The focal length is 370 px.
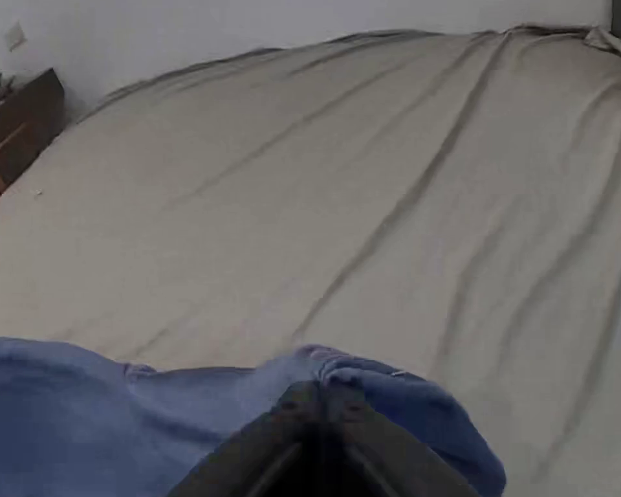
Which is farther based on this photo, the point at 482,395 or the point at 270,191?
the point at 270,191

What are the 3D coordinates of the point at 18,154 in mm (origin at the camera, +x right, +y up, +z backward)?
(-1320, 406, -1286)

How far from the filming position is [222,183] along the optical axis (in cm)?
60.9

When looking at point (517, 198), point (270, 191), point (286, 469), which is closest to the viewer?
point (286, 469)

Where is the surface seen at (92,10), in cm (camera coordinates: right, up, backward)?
(-90.3, 96.0, -112.3)

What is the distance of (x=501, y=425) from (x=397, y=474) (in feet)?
0.86

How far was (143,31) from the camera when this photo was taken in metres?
1.19

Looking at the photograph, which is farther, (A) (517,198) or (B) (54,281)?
(B) (54,281)

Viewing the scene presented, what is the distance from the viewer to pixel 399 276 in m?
0.39

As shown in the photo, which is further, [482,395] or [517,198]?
[517,198]

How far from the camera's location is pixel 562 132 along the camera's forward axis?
0.49m

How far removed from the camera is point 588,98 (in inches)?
21.58

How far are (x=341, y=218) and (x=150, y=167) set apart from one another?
480mm

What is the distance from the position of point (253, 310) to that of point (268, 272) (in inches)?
2.17

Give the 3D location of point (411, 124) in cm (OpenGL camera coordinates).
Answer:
(17.5, 21.5, -60.2)

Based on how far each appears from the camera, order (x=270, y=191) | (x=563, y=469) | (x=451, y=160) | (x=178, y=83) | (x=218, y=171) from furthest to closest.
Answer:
(x=178, y=83), (x=218, y=171), (x=270, y=191), (x=451, y=160), (x=563, y=469)

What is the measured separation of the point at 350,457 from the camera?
0.07m

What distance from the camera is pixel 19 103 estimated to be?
1.22 m

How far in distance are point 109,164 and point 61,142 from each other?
0.55 m

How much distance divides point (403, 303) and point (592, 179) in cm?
33.7

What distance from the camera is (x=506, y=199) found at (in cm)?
42.8

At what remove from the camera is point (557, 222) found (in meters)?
0.38

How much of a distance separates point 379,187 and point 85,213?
59.3cm
